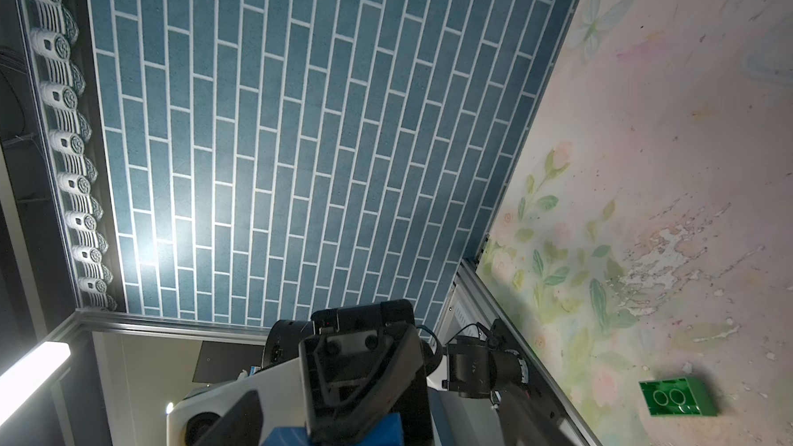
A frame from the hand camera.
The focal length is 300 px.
Query: The green brick — how far ahead of the fingertips along the approach axis? [cm] Answer in a sentence.
Result: The forward distance from the fingertips along the approach axis to the green brick is 13.9 centimeters.
Query: Which way, and how far, should the hand shift sideways to be centered on the green brick? [cm] Answer in a sentence.
Result: The lateral move that lines the hand up with the green brick is 30.8 centimeters right.
